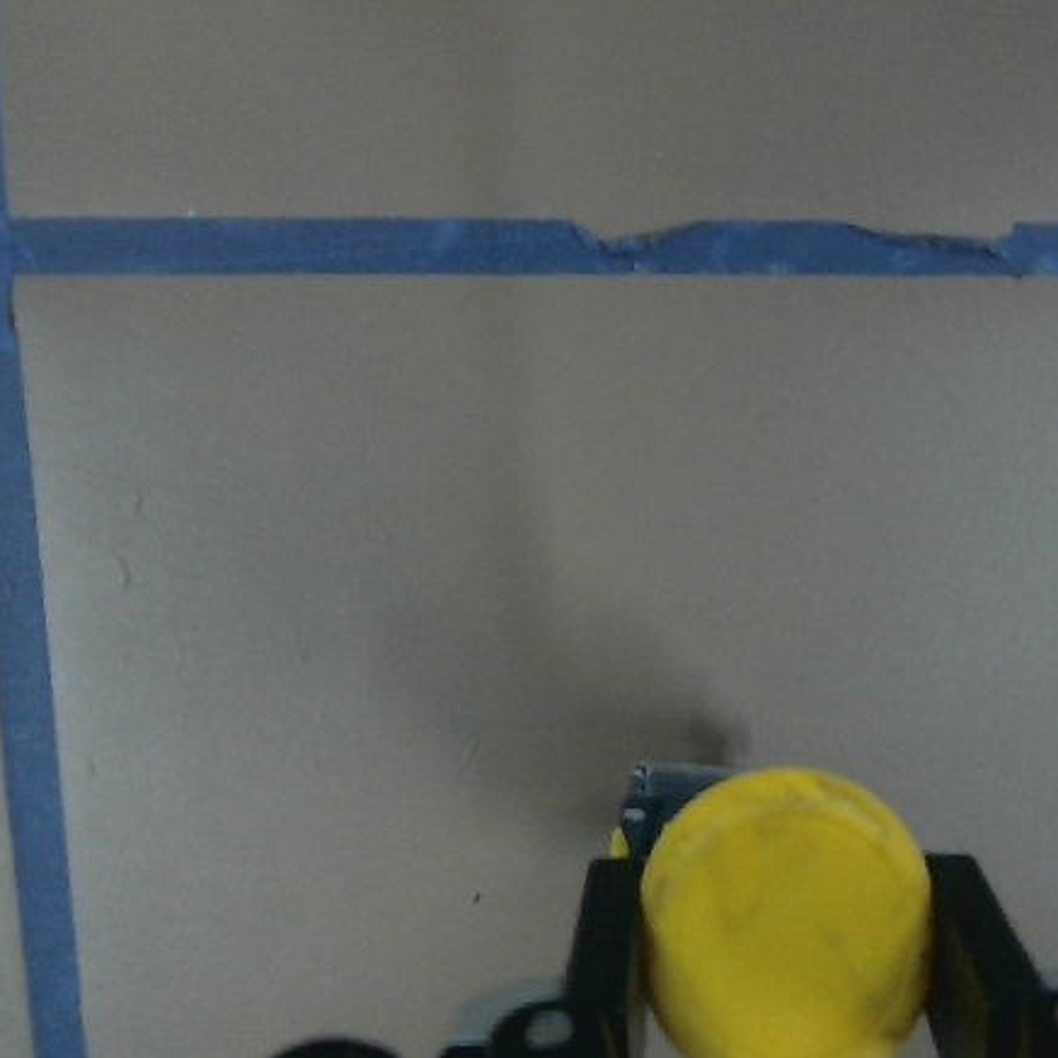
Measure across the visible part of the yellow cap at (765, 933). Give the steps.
Actual size ≈ 3.4 cm
Opposite edges: (647, 933), (928, 933)
Size in the image = 928 − 647 = 281 px
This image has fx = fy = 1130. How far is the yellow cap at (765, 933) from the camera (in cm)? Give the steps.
Depth = focal length × actual size / size in the image = 1130 × 3.4 / 281 = 13.7 cm
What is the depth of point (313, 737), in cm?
21.6
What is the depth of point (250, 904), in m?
0.22
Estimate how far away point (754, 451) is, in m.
0.21
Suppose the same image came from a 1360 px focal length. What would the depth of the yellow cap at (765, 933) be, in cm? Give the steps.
Depth = focal length × actual size / size in the image = 1360 × 3.4 / 281 = 16.5 cm
